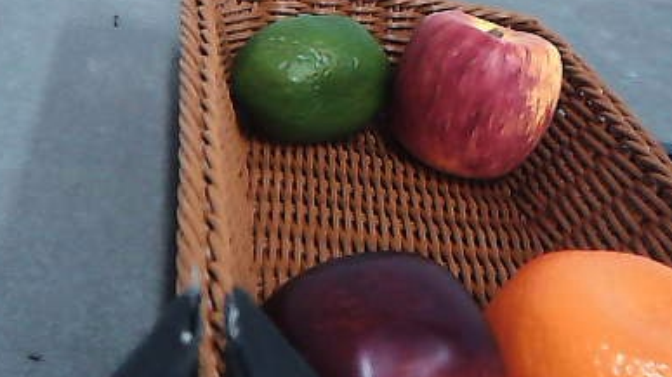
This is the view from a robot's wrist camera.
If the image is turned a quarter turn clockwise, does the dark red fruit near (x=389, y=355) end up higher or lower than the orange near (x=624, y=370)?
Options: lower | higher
higher
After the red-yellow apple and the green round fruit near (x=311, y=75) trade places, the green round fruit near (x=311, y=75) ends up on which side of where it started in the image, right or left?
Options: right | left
right
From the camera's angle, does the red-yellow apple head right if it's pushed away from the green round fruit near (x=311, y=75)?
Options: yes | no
yes
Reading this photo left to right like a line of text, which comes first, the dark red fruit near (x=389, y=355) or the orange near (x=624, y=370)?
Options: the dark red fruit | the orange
the dark red fruit
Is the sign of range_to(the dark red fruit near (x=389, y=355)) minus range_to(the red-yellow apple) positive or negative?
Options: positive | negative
negative
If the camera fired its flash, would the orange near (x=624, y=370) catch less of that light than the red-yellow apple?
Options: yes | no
no
